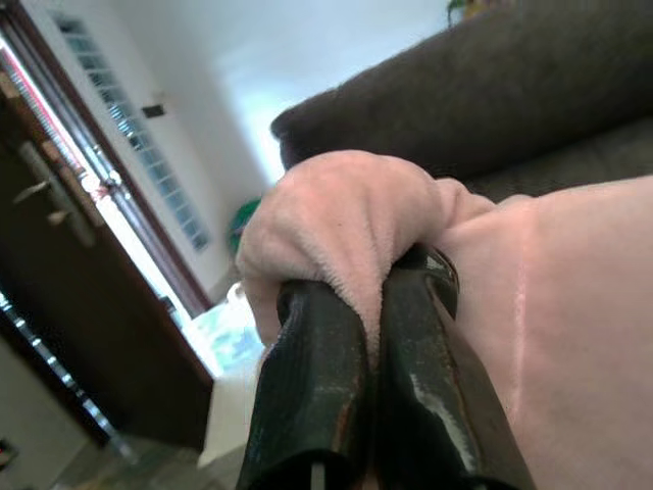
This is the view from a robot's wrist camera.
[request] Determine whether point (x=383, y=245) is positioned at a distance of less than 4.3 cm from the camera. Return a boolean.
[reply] false
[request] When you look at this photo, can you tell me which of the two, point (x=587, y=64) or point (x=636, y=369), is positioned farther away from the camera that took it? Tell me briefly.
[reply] The farther one is point (x=587, y=64).
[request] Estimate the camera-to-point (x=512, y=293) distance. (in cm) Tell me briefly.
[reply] About 10.1 cm.
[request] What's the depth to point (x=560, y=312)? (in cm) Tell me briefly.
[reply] Somewhere near 9.5 cm.
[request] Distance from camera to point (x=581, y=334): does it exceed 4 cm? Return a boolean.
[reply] true
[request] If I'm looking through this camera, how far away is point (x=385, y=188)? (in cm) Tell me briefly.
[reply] About 9.0 cm from the camera.
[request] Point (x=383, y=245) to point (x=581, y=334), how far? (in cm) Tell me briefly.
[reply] Close to 5.1 cm.
